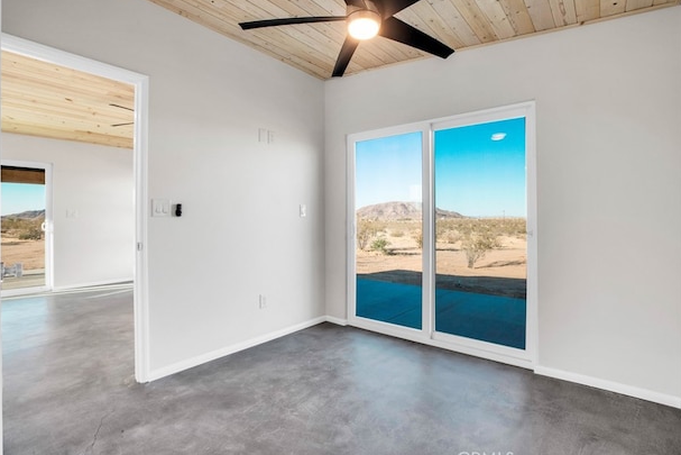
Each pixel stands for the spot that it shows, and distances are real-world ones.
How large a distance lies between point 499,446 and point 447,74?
9.60 ft

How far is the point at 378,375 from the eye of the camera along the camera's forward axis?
2.76m

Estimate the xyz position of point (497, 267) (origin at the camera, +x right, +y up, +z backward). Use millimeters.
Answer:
(1377, -354, -3130)

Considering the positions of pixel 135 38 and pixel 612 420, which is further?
pixel 135 38

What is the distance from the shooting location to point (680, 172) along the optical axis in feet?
7.66

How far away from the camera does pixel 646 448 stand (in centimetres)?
191

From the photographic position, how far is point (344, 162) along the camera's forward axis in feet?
13.2

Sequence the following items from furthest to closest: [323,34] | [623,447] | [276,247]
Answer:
[276,247]
[323,34]
[623,447]

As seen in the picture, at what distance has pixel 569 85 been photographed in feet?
8.88

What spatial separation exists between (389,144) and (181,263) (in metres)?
2.30

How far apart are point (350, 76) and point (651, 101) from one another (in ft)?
8.63

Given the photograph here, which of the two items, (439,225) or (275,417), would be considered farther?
(439,225)

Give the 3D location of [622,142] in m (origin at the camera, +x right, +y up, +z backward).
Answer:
(1.99, 0.60, -2.52)

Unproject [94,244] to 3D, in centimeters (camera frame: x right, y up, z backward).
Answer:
(-452, -31, -664)

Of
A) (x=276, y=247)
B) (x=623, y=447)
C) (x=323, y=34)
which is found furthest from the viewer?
(x=276, y=247)

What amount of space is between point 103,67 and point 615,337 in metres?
4.03

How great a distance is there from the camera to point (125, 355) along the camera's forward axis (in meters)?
3.19

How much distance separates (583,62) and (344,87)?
2238 millimetres

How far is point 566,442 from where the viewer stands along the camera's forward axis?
1.96 metres

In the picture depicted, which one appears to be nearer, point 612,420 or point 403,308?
point 612,420

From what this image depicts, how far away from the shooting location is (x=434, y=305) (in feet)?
11.3

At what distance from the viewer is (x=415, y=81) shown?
348 cm

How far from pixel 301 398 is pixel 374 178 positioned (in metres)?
2.32
